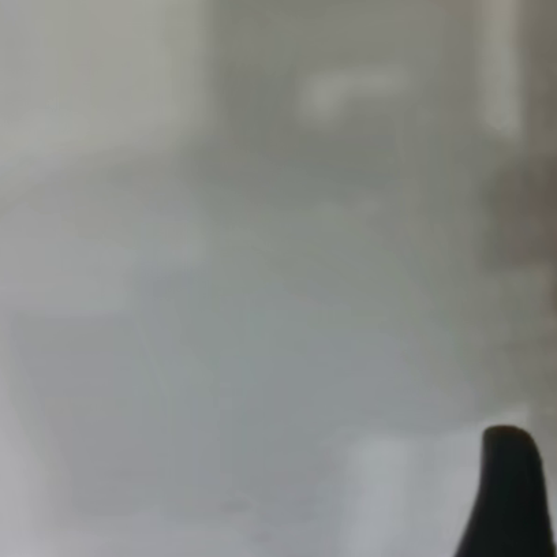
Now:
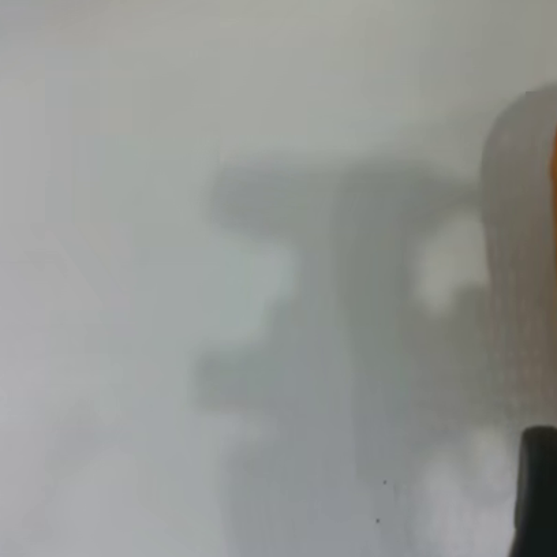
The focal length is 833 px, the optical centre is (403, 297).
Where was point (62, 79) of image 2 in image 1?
out of view
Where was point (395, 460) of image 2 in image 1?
[255, 473]
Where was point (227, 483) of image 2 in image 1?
out of view
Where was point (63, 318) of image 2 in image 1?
out of view
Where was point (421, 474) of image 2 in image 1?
[303, 494]
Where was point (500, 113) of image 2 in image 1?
out of view
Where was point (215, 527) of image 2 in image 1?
out of view
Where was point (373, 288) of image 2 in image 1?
[217, 143]
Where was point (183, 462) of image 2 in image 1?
out of view
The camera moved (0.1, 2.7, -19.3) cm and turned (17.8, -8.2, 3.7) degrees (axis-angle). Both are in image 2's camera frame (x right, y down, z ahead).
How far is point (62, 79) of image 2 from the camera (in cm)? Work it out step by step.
In image 1: out of view, so can't triangulate
Depth ≈ 34.7 cm
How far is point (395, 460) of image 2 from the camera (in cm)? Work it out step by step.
In image 1: (255, 473)
Lens distortion: small
Without the rotation = (255, 473) rotated by (-17.8, 8.2, -3.7) degrees = (388, 774)
Shift in y = 774 - 460 = 314 px
Pixels from centre = 774 - 297 = 477 px
Depth = (focal length · move down - pixels from centre · move ahead) / shift = (833 · 2.7 - 477 · (-19.3)) / 314 = (2249.1 - (-9206.1)) / 314 = 11455.2 / 314 = 36.5 cm
